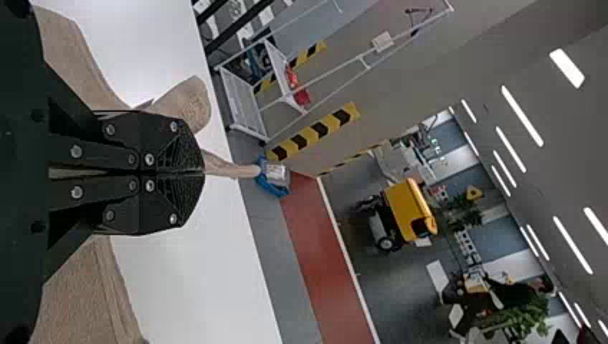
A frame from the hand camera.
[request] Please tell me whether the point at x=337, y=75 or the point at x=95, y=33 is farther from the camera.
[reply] the point at x=337, y=75
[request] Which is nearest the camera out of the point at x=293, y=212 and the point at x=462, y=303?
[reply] the point at x=293, y=212
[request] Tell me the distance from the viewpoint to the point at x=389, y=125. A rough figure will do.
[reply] approximately 9 feet
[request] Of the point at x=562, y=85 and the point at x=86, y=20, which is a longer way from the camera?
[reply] the point at x=562, y=85
